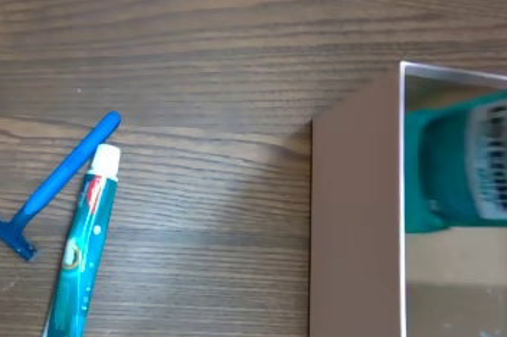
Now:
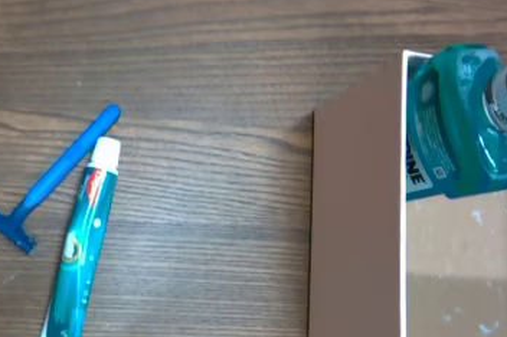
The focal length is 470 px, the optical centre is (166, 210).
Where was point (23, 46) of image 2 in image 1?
[24, 54]
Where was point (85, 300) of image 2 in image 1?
[85, 307]
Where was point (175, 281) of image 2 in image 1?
[174, 288]
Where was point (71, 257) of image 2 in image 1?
[71, 263]
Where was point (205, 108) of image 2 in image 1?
[204, 115]
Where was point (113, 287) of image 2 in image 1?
[112, 293]
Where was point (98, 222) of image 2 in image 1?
[98, 229]
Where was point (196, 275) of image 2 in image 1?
[196, 282]
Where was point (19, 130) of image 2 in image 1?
[19, 137]
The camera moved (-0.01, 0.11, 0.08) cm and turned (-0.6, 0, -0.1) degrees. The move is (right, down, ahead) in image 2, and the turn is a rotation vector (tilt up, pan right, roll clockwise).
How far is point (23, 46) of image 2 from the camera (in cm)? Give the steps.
Same point in image 1: (24, 54)
Lens distortion: small
Corrected for the turn = (24, 54) rotated by (0.6, 0, 0.1) degrees = (24, 48)
Disparity in y = 48 - 46 = 2 px, too small to triangulate
Estimated depth: about 31.9 cm
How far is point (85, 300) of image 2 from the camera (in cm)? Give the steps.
Same point in image 1: (85, 307)
Lens distortion: small
Corrected for the turn = (85, 307) rotated by (0.6, 0, 0.1) degrees = (85, 302)
Disparity in y = 302 - 300 = 2 px, too small to triangulate
Estimated depth: about 28.6 cm
